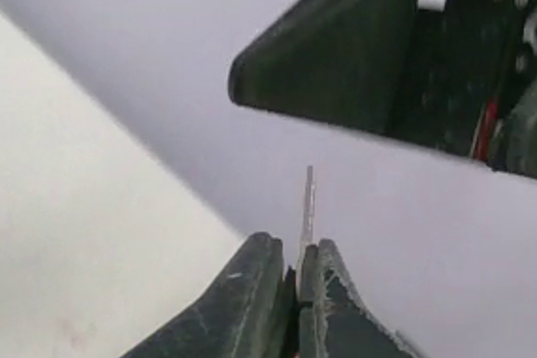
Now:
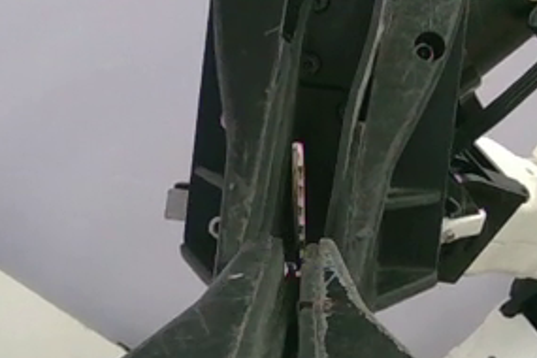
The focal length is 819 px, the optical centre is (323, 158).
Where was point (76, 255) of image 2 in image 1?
[285, 213]
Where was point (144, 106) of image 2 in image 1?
hidden
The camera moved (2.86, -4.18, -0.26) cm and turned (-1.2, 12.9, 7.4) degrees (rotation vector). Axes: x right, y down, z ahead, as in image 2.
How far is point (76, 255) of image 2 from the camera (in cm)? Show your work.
Match in image 1: (285, 213)
Lens distortion: small
Corrected for the turn = (285, 213) rotated by (1.2, -12.9, -7.4) degrees = (102, 214)
Shift in y = 214 − 255 = -41 px
Pixels from centre = 214 − 158 = 56 px
Depth = (focal length × move down − pixels from centre × move ahead) ÷ shift = (819 × (-4.18) − 56 × (-0.26)) ÷ (-41) = (-3423.42 − (-14.56)) ÷ (-41) = -3408.86 ÷ (-41) = 83.1 cm
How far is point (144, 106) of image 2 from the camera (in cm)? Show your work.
Match in image 1: hidden, so can't triangulate
Depth ≈ 79.1 cm
